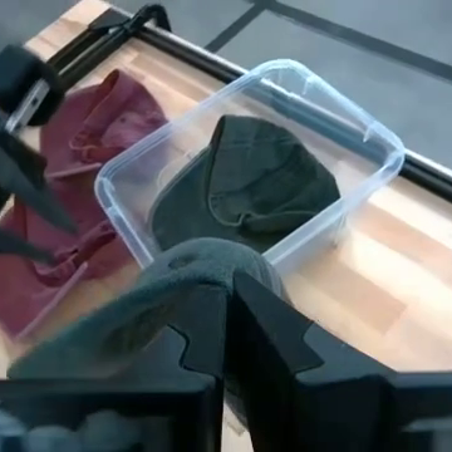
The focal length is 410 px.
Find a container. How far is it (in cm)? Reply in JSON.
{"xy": [281, 94], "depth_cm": 45.4}
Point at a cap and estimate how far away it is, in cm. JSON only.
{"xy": [254, 187], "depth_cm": 47.5}
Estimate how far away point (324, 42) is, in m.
1.93
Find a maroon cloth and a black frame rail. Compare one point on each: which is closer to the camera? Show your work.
Maroon cloth: at (106, 117), depth ≈ 62.1 cm
Black frame rail: at (114, 26), depth ≈ 74.2 cm
Comparison: 62.1 < 74.2
Closer to the camera: maroon cloth
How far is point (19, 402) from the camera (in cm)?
3.4
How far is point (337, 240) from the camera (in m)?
0.49
